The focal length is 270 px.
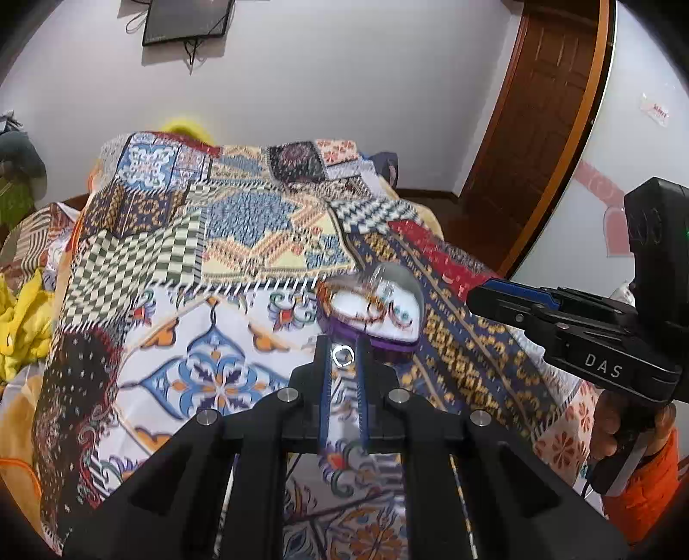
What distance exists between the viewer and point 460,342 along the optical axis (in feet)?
0.782

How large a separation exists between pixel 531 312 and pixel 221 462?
0.499 ft

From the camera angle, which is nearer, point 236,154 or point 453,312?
point 453,312

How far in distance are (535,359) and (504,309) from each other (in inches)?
6.56

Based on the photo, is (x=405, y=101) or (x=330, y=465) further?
(x=405, y=101)

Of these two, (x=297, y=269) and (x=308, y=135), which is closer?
(x=297, y=269)

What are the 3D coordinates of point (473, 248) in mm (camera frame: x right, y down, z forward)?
(893, -203, 1704)

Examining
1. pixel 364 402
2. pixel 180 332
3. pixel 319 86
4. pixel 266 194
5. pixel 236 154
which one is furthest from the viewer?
pixel 319 86

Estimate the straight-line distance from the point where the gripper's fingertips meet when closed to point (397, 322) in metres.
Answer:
0.103

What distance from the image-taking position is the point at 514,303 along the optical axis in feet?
0.436

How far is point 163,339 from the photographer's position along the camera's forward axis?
16.7 cm

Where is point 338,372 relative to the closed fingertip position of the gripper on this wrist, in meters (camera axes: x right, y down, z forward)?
(-0.006, 0.043, 0.079)

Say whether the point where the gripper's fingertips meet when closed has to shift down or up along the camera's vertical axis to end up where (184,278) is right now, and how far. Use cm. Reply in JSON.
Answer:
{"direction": "up", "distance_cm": 3.4}

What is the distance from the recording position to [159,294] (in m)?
0.195

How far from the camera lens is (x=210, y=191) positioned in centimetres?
45.8

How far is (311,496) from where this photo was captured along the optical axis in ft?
0.386

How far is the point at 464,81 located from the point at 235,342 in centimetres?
206.9

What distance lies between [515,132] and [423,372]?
2013mm

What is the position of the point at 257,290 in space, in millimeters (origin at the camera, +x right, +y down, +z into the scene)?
(-87, 13, 249)

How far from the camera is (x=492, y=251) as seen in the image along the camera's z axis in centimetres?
171.7

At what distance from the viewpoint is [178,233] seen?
266 millimetres

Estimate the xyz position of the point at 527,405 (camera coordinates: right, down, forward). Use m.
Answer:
(0.174, 0.122, 0.187)

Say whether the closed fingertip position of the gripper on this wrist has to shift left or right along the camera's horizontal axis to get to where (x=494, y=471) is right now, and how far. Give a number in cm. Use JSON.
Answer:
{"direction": "right", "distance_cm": 3.7}

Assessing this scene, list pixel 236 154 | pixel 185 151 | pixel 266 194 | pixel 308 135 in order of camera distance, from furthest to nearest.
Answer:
pixel 308 135 → pixel 236 154 → pixel 185 151 → pixel 266 194

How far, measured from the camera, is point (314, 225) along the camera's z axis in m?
0.333

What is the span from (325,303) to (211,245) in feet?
0.517

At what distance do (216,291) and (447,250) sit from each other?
301 mm
